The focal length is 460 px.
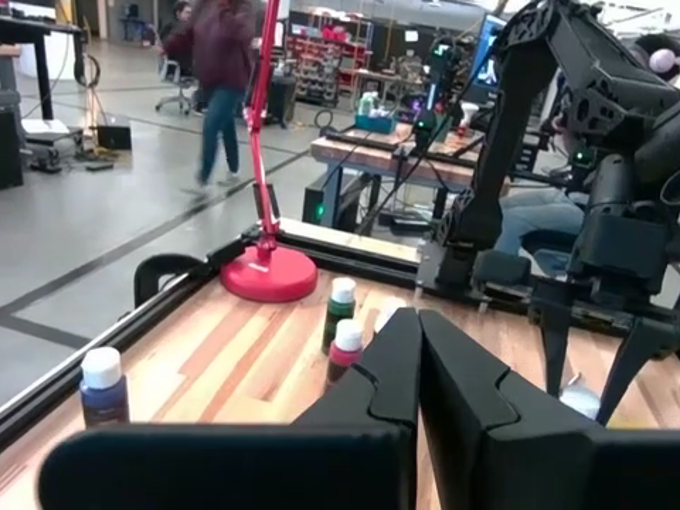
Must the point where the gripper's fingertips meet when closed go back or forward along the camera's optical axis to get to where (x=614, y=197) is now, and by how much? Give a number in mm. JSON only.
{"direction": "forward", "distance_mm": 217}

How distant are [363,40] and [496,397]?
5.379 m

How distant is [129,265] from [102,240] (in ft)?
1.401

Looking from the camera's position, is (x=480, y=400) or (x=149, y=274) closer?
(x=480, y=400)

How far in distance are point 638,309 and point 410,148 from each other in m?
1.897

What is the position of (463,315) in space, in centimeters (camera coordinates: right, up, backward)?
(20.4, -9.9, -73.8)

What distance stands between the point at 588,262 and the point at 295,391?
0.348 metres

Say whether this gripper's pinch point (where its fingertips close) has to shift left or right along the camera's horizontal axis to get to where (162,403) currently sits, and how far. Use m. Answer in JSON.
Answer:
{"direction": "left", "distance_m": 0.202}

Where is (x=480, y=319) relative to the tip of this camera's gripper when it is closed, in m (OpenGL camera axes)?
(0.211, -0.085, -0.622)

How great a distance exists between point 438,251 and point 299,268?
28.4 cm

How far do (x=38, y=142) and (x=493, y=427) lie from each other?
4.983m

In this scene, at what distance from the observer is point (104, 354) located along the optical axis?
38.5cm

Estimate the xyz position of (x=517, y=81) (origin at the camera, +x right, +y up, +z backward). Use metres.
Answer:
(0.233, 0.228, -0.585)

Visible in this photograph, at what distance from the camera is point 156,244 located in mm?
3112

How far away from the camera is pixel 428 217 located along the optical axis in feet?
11.574

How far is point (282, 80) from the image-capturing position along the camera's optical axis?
5191mm

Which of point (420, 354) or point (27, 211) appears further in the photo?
point (27, 211)

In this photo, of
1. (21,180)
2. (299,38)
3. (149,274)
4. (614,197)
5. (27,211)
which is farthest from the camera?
(299,38)

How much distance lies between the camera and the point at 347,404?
0.064 m

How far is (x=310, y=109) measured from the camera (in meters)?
5.527

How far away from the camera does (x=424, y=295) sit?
0.781 meters

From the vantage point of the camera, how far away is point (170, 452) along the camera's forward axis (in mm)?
36

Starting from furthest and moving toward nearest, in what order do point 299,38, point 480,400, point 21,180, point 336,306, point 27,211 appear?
point 299,38 → point 21,180 → point 27,211 → point 336,306 → point 480,400

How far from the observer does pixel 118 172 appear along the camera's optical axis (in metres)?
4.283

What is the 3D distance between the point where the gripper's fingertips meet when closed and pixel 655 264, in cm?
25.2

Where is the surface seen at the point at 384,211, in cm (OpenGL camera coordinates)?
(35.1, 33.3, -354.6)

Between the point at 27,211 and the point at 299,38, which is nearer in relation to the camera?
the point at 27,211
